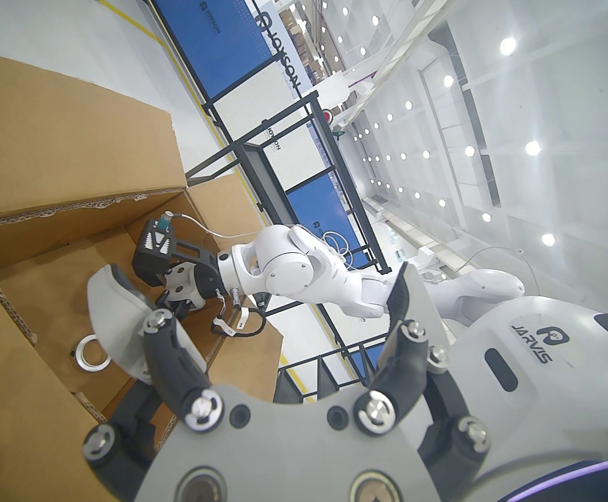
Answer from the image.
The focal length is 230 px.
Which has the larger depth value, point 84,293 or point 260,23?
point 260,23

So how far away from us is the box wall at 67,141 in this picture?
0.184 metres

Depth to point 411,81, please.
4.916 metres

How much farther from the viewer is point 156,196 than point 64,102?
0.135 metres

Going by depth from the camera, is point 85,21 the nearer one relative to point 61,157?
no

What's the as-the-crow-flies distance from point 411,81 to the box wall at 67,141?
6.420 metres

